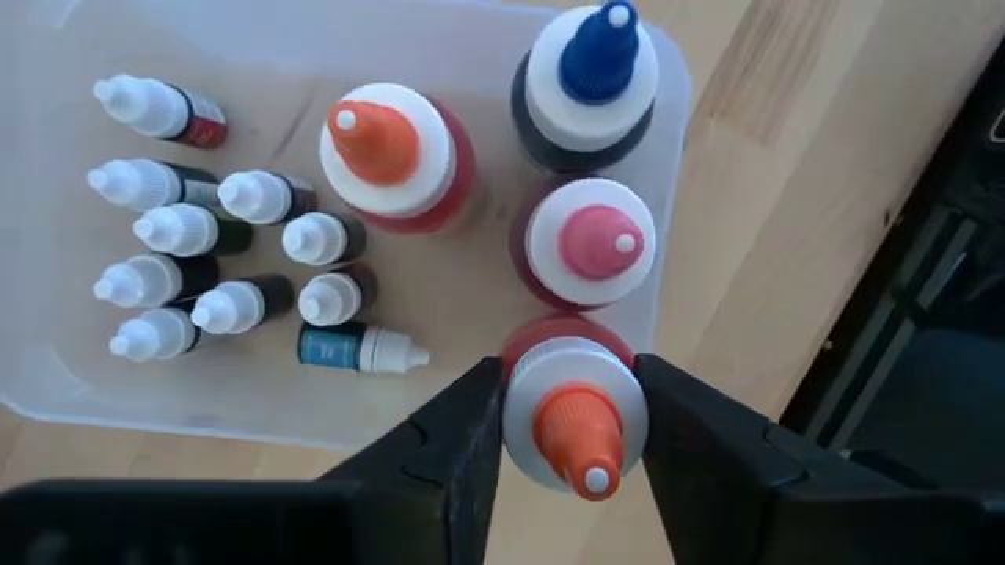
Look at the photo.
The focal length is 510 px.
Question: Going by the photo, to move the small food coloring bottle located at <159, 109> to where the blue-capped bottle located at <588, 72> is, would you go right or left?
Answer: Right.

Question: Relative to where the pink-capped bottle located at <584, 242> is, is the small food coloring bottle located at <159, 109> closer to the lens or farther from it?
Answer: Farther.

Question: right or left: where does the pink-capped bottle located at <584, 242> have to go to get to the small food coloring bottle located at <159, 109>?
Answer: Left.

Question: Suppose the blue-capped bottle located at <588, 72> doesn't move. Would the small food coloring bottle located at <159, 109> have to travel farther from the camera or closer to the camera to reach it?
Answer: Closer.

